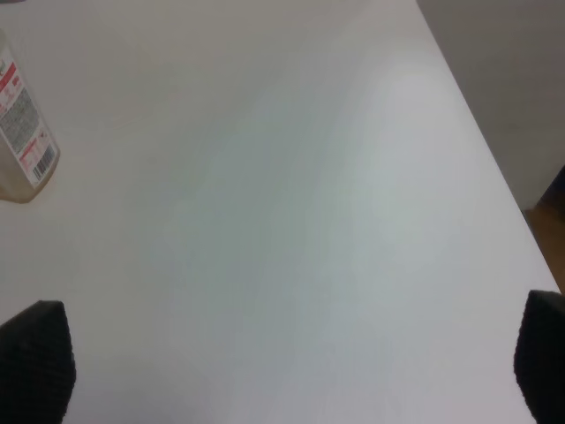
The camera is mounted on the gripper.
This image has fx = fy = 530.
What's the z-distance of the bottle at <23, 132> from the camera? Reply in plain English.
The distance between the lens and the bottle at <23, 132> is 387 millimetres.
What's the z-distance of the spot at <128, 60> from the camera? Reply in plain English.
The distance between the lens and the spot at <128, 60> is 530 millimetres.
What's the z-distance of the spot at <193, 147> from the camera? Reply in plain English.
The distance between the lens and the spot at <193, 147> is 460 millimetres.
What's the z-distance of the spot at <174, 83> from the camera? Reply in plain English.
The distance between the lens and the spot at <174, 83> is 511 millimetres.
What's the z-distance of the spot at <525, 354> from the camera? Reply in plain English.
The distance between the lens and the spot at <525, 354> is 119 millimetres.
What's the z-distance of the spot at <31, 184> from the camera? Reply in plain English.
The distance between the lens and the spot at <31, 184> is 412 millimetres.
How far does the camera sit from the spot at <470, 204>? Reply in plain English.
The camera sees the spot at <470, 204> at a depth of 428 millimetres.
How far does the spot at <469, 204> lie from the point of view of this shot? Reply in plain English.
The estimated depth of the spot at <469, 204> from the camera is 428 millimetres.
